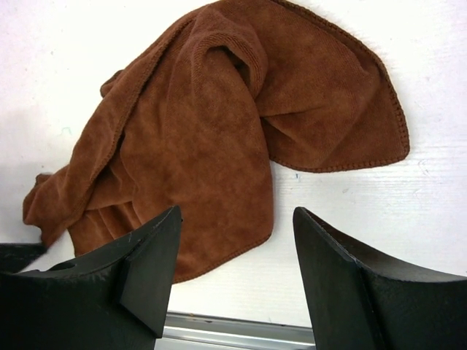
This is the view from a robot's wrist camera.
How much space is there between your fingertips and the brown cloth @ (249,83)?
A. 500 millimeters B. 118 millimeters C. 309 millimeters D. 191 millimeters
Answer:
B. 118 millimeters
